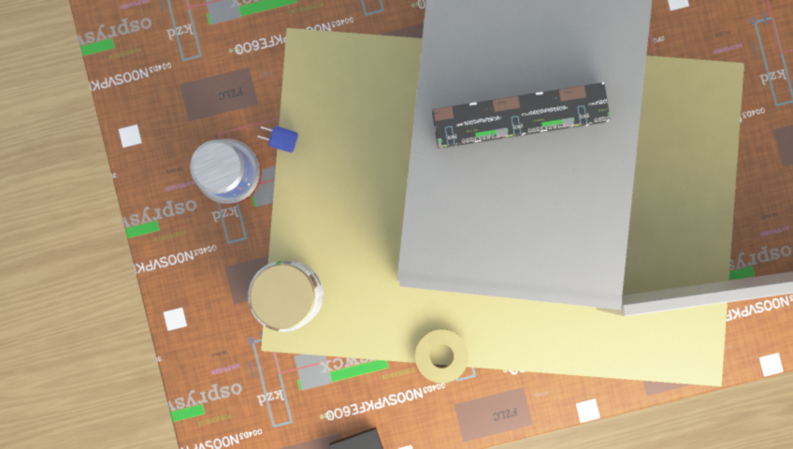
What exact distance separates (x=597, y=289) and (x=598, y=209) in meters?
0.09

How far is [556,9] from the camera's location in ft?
5.50

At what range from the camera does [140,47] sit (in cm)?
191.8

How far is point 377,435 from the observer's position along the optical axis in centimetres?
187.6

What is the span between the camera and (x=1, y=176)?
2.86 m

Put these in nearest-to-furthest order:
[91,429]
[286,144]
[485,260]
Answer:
[485,260]
[286,144]
[91,429]

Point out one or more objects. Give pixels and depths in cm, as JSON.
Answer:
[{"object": "box", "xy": [521, 115], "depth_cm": 163.6}, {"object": "can", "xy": [222, 168], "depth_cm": 175.6}]

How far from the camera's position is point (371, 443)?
1.88 m

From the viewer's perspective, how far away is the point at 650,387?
1906 mm

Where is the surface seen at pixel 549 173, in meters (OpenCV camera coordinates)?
(0.178, -0.059, 1.671)

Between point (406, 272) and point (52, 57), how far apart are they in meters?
1.44

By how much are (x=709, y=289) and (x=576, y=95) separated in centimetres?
30.2

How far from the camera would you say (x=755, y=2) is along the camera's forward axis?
6.296 ft

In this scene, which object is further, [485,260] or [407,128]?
[407,128]

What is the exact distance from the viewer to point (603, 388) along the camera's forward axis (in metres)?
1.91

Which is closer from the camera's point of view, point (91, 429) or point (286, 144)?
point (286, 144)

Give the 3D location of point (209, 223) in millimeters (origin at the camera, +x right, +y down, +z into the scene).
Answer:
(-249, -2, 1912)

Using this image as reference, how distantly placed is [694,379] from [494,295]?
1.273ft
